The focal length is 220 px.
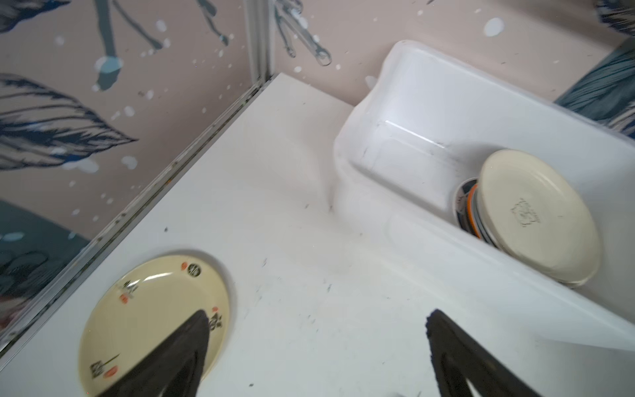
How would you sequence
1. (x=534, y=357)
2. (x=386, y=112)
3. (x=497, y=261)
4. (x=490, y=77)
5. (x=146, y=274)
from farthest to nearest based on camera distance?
1. (x=386, y=112)
2. (x=490, y=77)
3. (x=534, y=357)
4. (x=146, y=274)
5. (x=497, y=261)

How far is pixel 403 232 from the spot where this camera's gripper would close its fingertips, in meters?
0.20

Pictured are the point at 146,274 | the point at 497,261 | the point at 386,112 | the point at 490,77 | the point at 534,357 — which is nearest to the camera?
the point at 497,261

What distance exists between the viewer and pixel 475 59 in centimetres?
37.5

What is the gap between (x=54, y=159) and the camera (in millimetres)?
261

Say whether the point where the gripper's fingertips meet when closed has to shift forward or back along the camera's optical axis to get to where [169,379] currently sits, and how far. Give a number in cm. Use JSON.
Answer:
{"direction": "back", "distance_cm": 2.3}

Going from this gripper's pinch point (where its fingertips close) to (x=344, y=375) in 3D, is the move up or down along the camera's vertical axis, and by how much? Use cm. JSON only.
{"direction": "down", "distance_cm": 15.7}

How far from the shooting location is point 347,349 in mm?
286

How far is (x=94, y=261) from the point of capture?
0.32m

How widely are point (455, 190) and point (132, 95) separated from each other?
0.55 m

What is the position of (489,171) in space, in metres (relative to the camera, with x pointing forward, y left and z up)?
(0.357, -0.278, 0.032)

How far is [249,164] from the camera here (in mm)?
394

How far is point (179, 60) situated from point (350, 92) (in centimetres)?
33.3

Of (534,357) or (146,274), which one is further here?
(534,357)

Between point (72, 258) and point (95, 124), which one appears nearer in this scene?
point (95, 124)

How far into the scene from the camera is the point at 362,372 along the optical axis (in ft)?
0.91

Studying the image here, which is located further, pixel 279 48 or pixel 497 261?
pixel 279 48

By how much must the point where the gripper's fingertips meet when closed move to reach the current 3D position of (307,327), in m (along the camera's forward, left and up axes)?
(0.194, 0.011, -0.111)

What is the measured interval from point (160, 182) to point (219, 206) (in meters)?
0.15

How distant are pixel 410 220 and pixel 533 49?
34.9 cm

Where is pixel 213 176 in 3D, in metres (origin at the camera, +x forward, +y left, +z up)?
(0.373, 0.172, 0.027)

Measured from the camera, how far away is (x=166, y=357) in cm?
7.0

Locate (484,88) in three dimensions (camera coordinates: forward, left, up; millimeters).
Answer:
(372, -280, 164)

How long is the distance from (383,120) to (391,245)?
10.84 inches

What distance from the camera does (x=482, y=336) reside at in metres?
0.32

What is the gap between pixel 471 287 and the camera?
0.29 metres

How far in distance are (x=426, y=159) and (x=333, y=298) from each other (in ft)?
1.06
